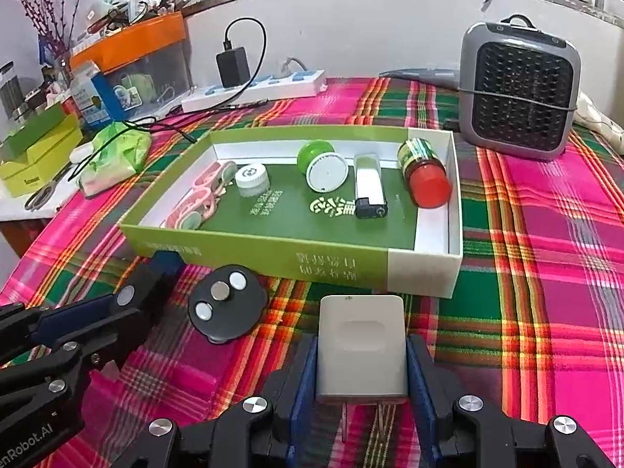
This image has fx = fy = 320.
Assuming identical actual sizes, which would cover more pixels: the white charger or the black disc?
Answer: The white charger
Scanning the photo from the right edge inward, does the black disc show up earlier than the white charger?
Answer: No
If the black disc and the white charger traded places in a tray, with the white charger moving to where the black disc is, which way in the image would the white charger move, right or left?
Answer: Left
